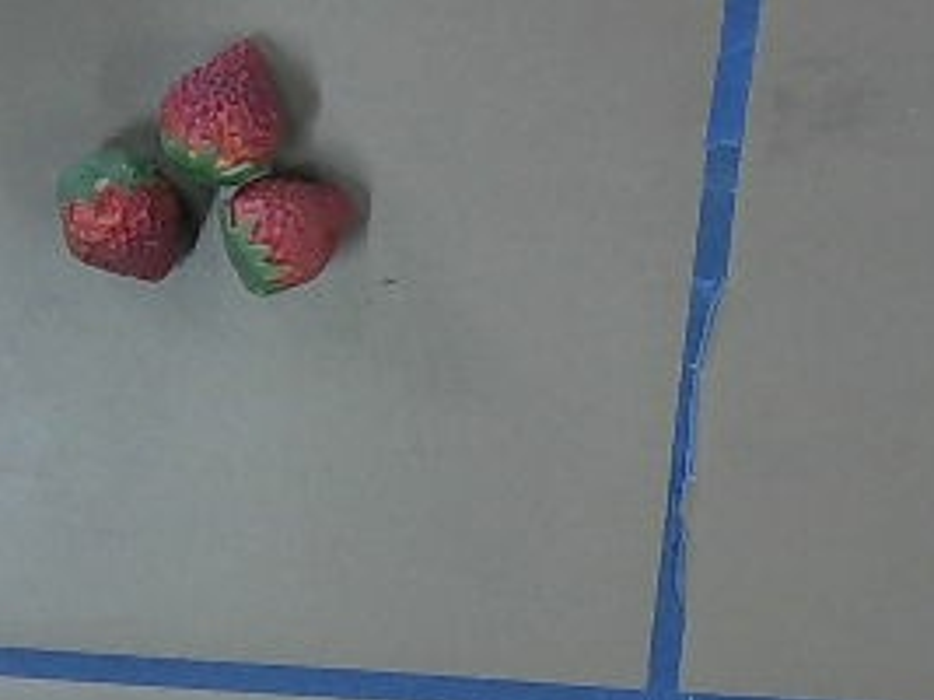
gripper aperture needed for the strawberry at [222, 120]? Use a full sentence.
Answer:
A grasp on the strawberry at [222, 120] requires a jaw opening of about 3.4 centimetres.
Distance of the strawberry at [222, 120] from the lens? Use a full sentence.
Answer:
The strawberry at [222, 120] appears at a camera distance of 42.9 centimetres.
